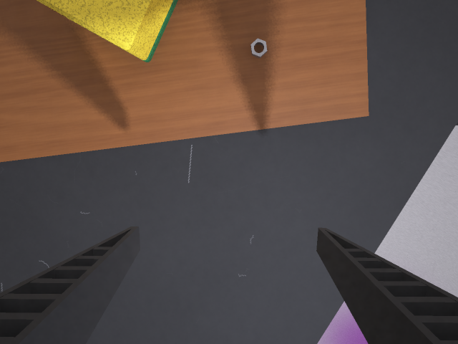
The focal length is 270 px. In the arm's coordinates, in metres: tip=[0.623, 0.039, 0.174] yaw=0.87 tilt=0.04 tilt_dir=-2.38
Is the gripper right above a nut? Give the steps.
Nut: pixel (260, 43)
Going straight down, the gripper lands at: (232, 192)
Error right in the image ≈ 0.016 m
Error up in the image ≈ 0.100 m
Image right, in the arm's axes = (cos(yaw), sin(yaw)) = (cos(0.87), sin(0.87)) = (0.645, 0.764)
Image up, in the arm's axes = (-sin(yaw), cos(yaw)) = (-0.764, 0.645)
Move = error right × image right + error up × image up = 0.016 × (0.645, 0.764) + 0.100 × (-0.764, 0.645) = (-0.066, 0.077) m
Goal = tip + move = (0.623, 0.039) + (-0.066, 0.077) = (0.557, 0.116) m
Length of the move = √((-0.066)² + 0.077²) = 0.101 m
Lined up (within 0.02 m)? 0.101 ≥ 0.02, so no
